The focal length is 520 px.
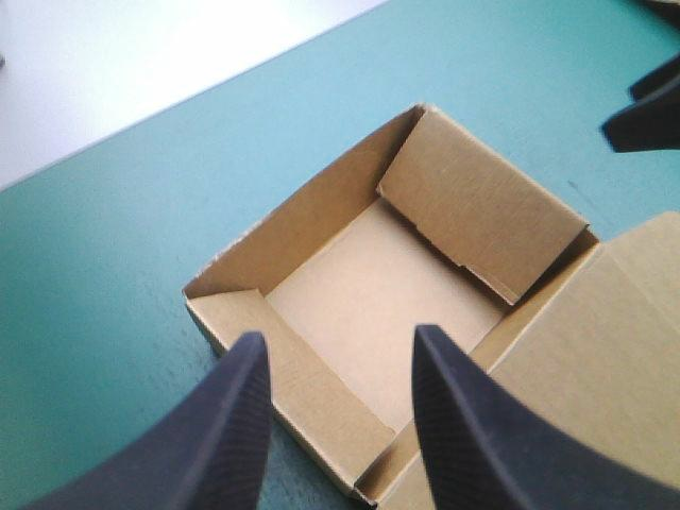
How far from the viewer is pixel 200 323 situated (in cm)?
40.5

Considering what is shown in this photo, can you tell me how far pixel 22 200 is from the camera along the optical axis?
58.4 centimetres

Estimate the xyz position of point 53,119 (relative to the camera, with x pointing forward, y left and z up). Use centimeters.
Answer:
(64.6, 34.3, 13.3)

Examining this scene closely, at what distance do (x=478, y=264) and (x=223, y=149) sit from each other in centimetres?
32.1

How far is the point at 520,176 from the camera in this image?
0.444m

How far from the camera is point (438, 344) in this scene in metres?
0.104

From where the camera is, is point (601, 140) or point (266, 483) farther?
point (601, 140)

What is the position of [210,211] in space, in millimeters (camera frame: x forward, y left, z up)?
(579, 137, 19)

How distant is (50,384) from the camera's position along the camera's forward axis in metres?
0.486

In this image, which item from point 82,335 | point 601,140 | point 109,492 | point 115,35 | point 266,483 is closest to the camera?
point 109,492

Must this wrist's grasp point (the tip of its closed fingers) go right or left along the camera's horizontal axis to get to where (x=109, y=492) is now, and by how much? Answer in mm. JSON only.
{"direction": "left", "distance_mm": 28}

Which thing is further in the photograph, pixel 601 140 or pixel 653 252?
pixel 601 140

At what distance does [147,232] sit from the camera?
1.856 feet

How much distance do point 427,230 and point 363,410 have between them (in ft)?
0.620

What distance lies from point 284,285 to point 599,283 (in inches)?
12.08

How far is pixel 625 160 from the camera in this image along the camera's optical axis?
623 mm

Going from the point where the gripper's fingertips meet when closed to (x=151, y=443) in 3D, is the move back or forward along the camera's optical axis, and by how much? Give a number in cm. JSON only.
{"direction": "back", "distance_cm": 4.5}

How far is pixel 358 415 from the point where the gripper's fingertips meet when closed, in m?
0.347

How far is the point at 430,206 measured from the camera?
0.521m

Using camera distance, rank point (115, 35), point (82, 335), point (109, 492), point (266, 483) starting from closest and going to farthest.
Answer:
point (109, 492) < point (266, 483) < point (82, 335) < point (115, 35)

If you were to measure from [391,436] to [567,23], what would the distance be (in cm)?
61.8

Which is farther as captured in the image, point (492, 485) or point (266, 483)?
point (266, 483)

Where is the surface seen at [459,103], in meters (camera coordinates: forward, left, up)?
(0.666, -0.157, 0.159)

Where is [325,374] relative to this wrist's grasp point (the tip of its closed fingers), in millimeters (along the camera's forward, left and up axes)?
(349, 11, -99)

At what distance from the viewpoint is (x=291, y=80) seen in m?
0.682

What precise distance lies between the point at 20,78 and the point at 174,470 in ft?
2.479

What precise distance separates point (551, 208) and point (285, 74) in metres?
0.395
